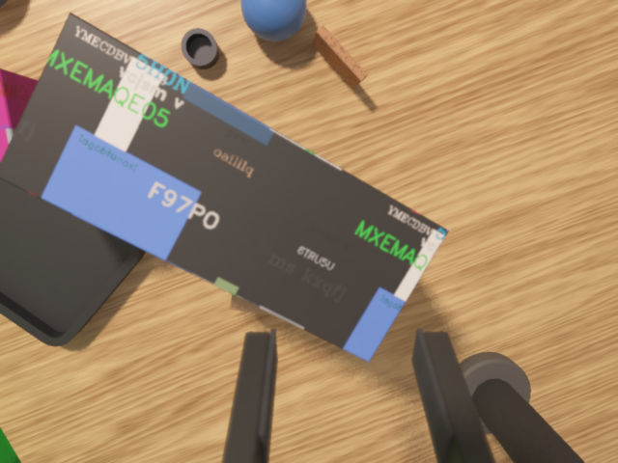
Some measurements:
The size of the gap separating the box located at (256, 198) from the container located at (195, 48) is 26 mm.
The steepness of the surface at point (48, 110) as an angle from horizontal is 0°.
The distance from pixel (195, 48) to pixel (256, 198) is 266 mm.
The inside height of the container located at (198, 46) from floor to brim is 14 mm.
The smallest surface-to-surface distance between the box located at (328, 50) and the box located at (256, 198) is 84 mm.
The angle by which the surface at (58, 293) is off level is 0°.
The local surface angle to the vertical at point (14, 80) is 0°.
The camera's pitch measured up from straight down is 11°.
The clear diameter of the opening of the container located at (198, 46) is 23 mm.
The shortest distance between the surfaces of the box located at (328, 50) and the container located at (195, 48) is 87 mm.
